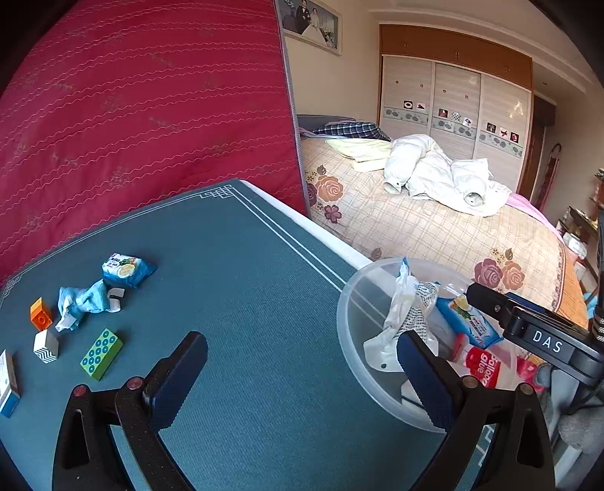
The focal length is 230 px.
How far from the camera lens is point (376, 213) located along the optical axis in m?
0.924

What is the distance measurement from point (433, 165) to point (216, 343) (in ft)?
3.628

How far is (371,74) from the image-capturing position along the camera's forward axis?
2.310 m

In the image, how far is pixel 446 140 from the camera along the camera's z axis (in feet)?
8.210

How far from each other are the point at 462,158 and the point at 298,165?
10.024 ft

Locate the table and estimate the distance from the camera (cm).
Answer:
(245, 264), 31.6 cm

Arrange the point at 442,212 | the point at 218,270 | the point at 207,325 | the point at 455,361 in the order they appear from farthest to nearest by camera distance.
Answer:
the point at 442,212, the point at 218,270, the point at 207,325, the point at 455,361

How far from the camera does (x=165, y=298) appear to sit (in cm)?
25.8

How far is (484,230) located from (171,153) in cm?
114.8

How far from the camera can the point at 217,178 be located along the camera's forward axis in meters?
0.637

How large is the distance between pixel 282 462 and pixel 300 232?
1.063ft

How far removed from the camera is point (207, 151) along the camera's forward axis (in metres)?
0.588

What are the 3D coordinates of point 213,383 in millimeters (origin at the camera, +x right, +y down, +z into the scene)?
(-83, 108, 186)

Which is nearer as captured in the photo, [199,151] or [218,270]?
[218,270]

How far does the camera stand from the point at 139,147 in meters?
0.458

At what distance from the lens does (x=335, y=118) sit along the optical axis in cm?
191.9

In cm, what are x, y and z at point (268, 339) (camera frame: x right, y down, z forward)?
(-3.6, 7.4, 23.0)

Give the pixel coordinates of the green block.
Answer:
(101, 353)

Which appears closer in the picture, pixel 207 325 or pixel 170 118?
pixel 207 325
